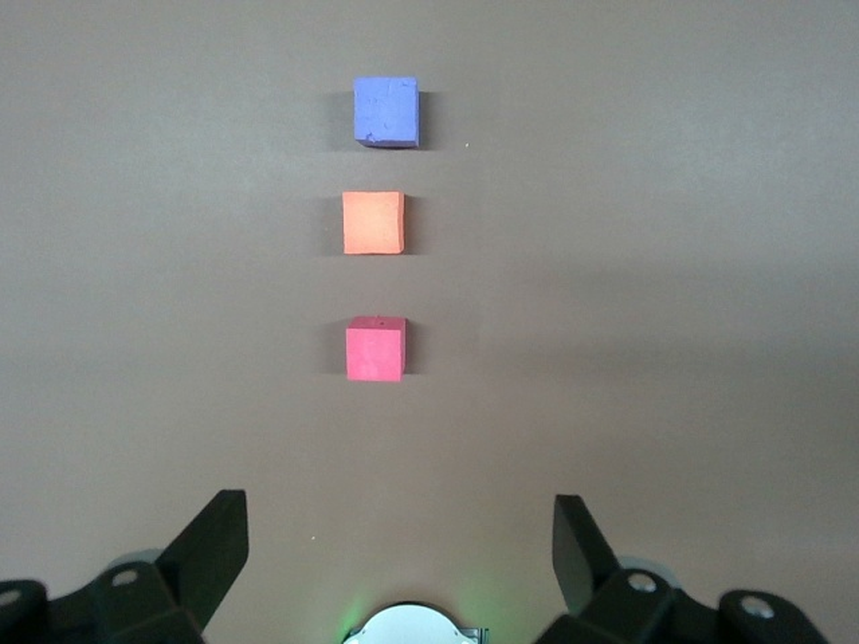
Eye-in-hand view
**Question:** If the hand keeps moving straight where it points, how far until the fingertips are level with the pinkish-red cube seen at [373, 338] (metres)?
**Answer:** ~0.404 m

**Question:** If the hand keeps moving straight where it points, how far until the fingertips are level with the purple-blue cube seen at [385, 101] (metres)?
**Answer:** ~0.369 m

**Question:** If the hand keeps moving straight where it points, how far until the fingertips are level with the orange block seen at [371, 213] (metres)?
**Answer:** ~0.383 m

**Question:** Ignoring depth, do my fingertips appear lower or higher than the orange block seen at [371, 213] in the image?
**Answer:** lower

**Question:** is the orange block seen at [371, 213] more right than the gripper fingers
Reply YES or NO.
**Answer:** NO

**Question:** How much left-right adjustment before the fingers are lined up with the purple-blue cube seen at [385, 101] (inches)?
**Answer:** left 1.5 in

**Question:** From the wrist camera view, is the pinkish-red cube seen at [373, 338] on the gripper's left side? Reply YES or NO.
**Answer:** YES

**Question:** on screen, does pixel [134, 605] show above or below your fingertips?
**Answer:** below

